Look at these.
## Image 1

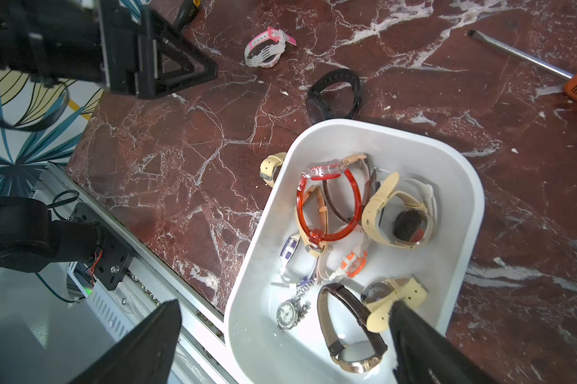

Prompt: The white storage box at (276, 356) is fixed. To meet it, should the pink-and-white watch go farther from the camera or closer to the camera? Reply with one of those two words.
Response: Closer

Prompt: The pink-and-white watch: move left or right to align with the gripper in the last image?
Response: Right

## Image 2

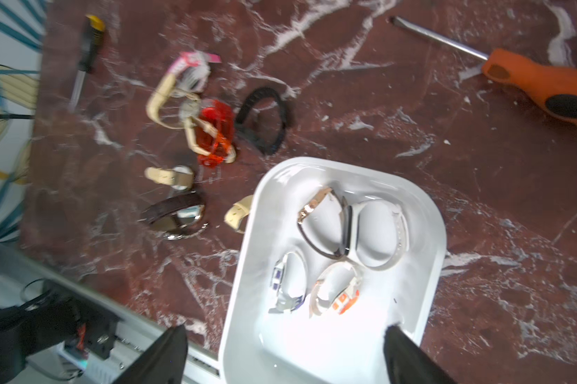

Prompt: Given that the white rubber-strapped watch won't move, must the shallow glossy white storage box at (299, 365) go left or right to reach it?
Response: Right

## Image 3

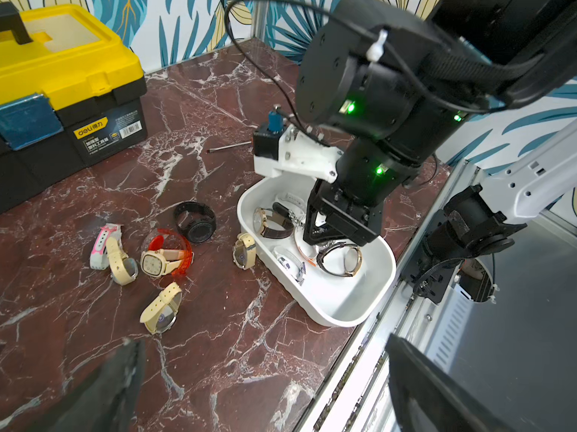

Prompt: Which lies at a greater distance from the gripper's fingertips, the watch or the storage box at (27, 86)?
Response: The storage box

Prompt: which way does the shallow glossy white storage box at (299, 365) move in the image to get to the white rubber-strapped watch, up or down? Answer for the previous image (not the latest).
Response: Up

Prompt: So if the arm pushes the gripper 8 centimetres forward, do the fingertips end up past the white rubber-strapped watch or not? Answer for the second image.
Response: Nope

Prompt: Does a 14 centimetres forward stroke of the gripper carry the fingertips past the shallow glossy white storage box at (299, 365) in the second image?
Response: Yep

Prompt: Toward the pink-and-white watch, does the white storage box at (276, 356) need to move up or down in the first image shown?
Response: Up

